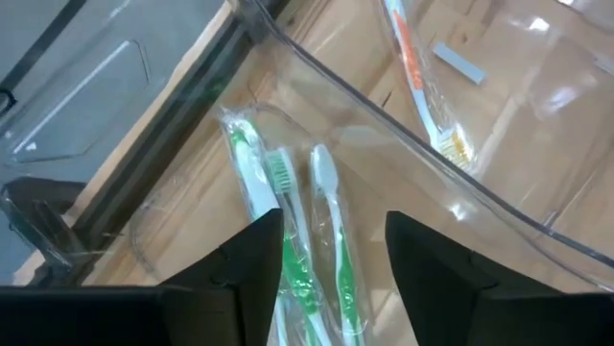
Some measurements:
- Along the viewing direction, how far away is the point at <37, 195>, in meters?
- Maybe 0.196 meters.
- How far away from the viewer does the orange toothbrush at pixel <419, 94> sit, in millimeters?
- It's 214 millimeters away.
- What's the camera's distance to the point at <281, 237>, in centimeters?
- I'd say 10.1 centimeters.
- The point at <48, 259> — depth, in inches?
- Somewhere near 7.8 inches.
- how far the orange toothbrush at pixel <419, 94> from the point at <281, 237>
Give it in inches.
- Roughly 6.3 inches in a straight line.
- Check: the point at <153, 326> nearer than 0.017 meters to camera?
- No
